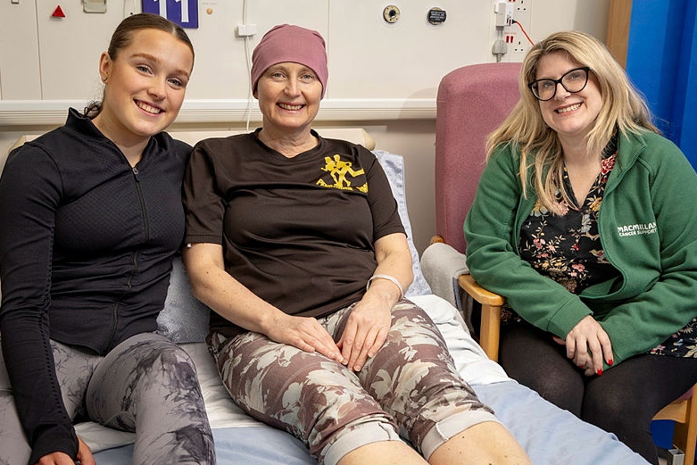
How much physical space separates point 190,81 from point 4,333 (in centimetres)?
137

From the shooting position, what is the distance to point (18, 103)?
240cm

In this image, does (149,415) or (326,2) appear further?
(326,2)

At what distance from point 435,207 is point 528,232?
0.67 m

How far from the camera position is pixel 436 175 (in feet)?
8.52

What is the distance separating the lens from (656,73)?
2.56 m

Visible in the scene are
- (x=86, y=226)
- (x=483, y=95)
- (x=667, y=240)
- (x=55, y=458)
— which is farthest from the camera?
(x=483, y=95)

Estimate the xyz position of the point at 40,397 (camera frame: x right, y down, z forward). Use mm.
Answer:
(-601, 322, 1379)

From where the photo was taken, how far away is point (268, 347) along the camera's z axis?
5.30ft

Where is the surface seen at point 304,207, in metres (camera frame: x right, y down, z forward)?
(-0.12, -0.07, 1.89)

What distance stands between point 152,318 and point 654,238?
1.35m

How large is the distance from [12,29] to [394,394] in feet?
5.97

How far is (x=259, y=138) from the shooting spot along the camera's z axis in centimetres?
200

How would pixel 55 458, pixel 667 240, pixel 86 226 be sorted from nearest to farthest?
pixel 55 458 < pixel 86 226 < pixel 667 240

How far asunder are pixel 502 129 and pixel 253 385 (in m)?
1.14

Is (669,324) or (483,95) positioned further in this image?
(483,95)

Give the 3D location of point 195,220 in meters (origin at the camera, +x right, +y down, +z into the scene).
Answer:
(-0.39, -0.03, 1.83)

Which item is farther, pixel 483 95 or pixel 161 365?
pixel 483 95

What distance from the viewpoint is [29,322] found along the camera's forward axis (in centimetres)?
146

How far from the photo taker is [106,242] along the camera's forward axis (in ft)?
5.37

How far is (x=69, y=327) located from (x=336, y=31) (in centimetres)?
159

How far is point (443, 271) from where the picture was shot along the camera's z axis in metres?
2.31

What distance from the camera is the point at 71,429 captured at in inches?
54.6
